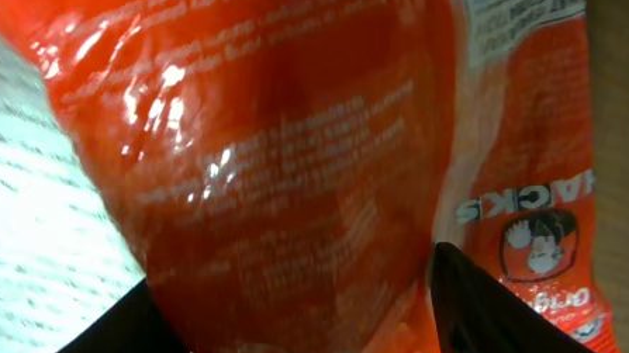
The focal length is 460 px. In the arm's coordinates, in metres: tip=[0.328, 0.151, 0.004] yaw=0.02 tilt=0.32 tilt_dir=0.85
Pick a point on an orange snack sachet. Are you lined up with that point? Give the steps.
Orange snack sachet: pixel (297, 31)
Spot straight below the gripper: (300, 289)
Gap right in the picture ≈ -0.004 m
Gap up in the picture ≈ 0.053 m
Picture right, in the arm's axes = (cos(yaw), sin(yaw)) = (cos(0.02), sin(0.02)) = (1.000, 0.020)
Picture up, in the arm's axes = (-sin(yaw), cos(yaw)) = (-0.020, 1.000)
Move = gap right × picture right + gap up × picture up = -0.004 × (1.000, 0.020) + 0.053 × (-0.020, 1.000) = (-0.005, 0.053) m
Target = tip + move = (0.328, 0.151) + (-0.005, 0.053) = (0.323, 0.204) m
Length of the move = √((-0.005)² + 0.053²) = 0.053 m
Lined up (within 0.02 m)? 0.053 ≥ 0.02, so no
